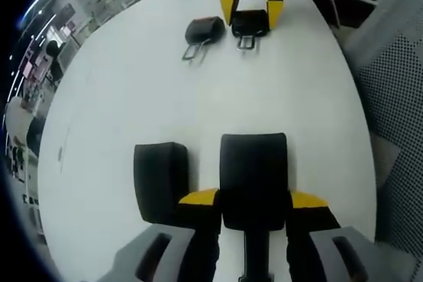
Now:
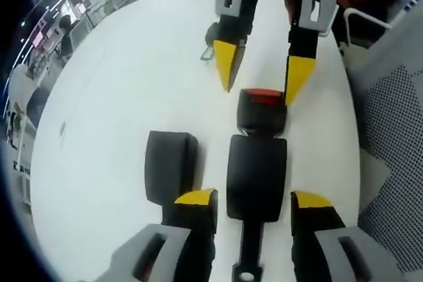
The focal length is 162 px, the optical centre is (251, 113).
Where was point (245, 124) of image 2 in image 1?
moved
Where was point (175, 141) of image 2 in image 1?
[162, 152]
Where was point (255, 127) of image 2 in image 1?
moved
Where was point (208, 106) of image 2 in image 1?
[195, 107]
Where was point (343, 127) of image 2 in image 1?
[348, 110]
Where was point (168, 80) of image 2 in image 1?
[152, 87]
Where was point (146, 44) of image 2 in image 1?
[129, 54]
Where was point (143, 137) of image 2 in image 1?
[134, 151]
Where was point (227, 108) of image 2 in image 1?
[215, 107]
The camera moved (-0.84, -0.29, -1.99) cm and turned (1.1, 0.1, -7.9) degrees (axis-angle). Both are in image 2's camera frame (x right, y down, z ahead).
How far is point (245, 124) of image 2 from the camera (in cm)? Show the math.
Match in image 1: it moved, so can't triangulate
Depth by eye ~ 15.1 cm
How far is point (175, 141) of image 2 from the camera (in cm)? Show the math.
Match in image 1: (162, 152)
Lens distortion: too large to triangulate
Depth by eye ~ 13.7 cm
